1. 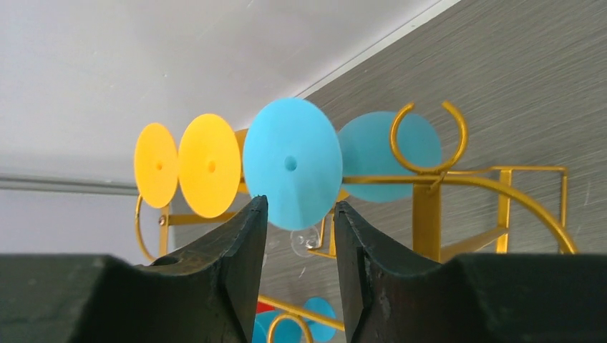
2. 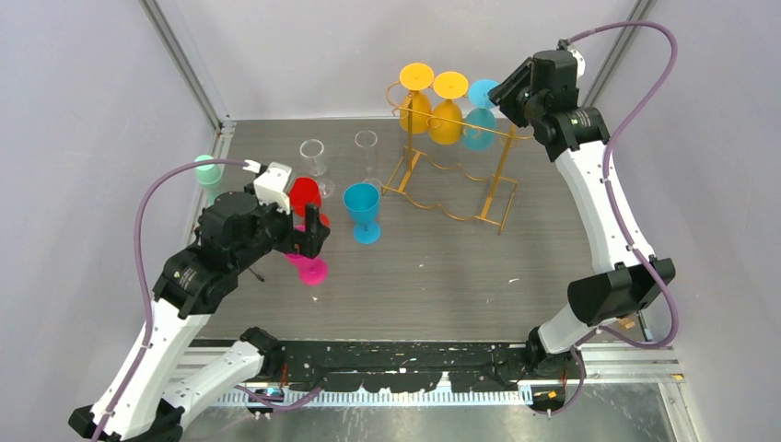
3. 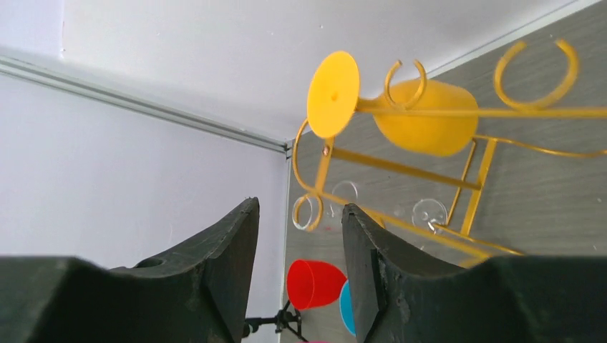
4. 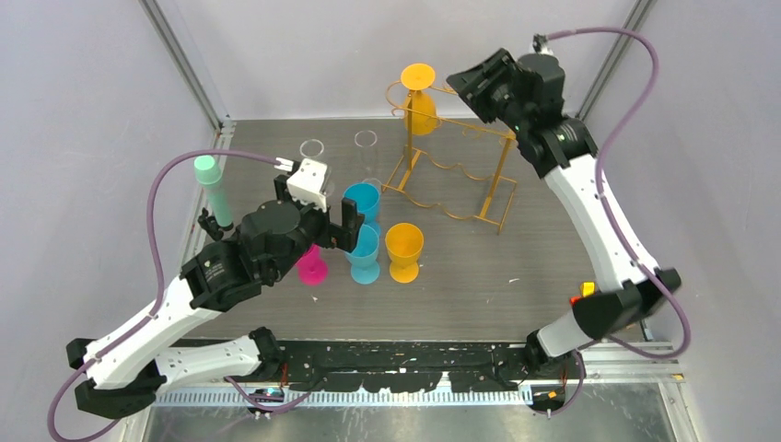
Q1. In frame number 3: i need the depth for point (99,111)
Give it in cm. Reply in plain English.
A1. Maybe 73.1cm.

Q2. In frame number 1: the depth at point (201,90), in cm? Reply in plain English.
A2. Around 57.5cm.

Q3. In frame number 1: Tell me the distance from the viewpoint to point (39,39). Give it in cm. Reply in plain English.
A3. It's 40.2cm away.

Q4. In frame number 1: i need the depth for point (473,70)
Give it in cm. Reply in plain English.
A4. It's about 44.1cm away.

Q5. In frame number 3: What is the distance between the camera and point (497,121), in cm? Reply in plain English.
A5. Depth: 48.7cm.

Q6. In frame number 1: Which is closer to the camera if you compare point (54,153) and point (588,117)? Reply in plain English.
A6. That's point (588,117).

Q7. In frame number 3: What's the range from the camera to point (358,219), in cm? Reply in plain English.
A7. I'd estimate 11.2cm.

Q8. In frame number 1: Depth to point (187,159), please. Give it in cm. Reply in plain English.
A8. 24.0cm.

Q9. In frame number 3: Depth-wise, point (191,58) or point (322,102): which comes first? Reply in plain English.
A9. Point (322,102) is nearer the lens.

